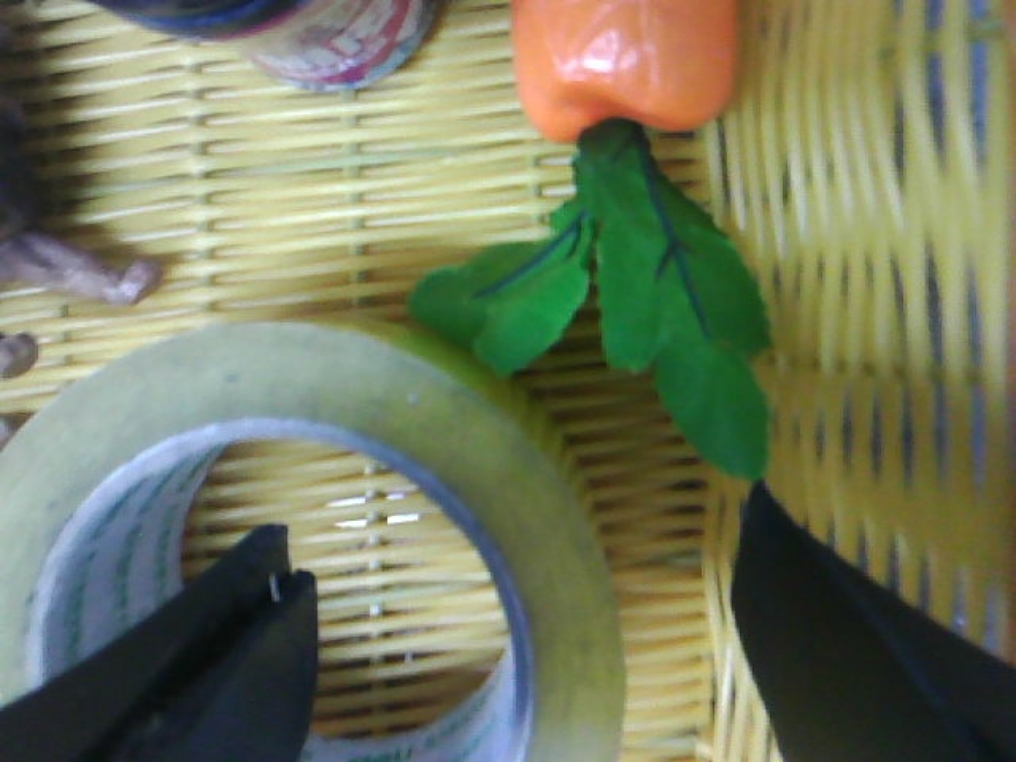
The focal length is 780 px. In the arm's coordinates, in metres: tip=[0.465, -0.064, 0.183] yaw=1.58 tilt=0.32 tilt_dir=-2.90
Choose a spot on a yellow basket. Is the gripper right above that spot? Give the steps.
Yellow basket: at (854, 167)
Spot straight below the gripper: (524, 568)
Gap right in the image ~ 0.054 m
Gap up in the image ~ 0.062 m
Image right, in the arm's axes = (cos(yaw), sin(yaw)) = (cos(1.58), sin(1.58)) = (-0.009, 1.000)
Image up, in the arm's axes = (-sin(yaw), cos(yaw)) = (-1.000, -0.009)
Move = gap right * image right + gap up * image up = 0.054 * (-0.009, 1.000) + 0.062 * (-1.000, -0.009) = (-0.062, 0.053) m
Goal = tip + move = (0.465, -0.064) + (-0.062, 0.053) = (0.403, -0.011) m
Length of the move = sqrt((-0.062)**2 + 0.053**2) = 0.082 m
Lined up (within 0.02 m)? 0.082 >= 0.02, so no
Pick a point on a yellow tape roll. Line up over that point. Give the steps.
Yellow tape roll: at (103, 472)
Spot straight below the gripper: (524, 568)
Gap right in the image ~ -0.066 m
Gap up in the image ~ 0.016 m
Image right, in the arm's axes = (cos(yaw), sin(yaw)) = (cos(1.58), sin(1.58)) = (-0.009, 1.000)
Image up, in the arm's axes = (-sin(yaw), cos(yaw)) = (-1.000, -0.009)
Move = gap right * image right + gap up * image up = -0.066 * (-0.009, 1.000) + 0.016 * (-1.000, -0.009) = (-0.015, -0.066) m
Goal = tip + move = (0.465, -0.064) + (-0.015, -0.066) = (0.450, -0.130) m
Length of the move = sqrt((-0.015)**2 + (-0.066)**2) = 0.068 m
Lined up already (within 0.02 m)? 0.068 >= 0.02, so no
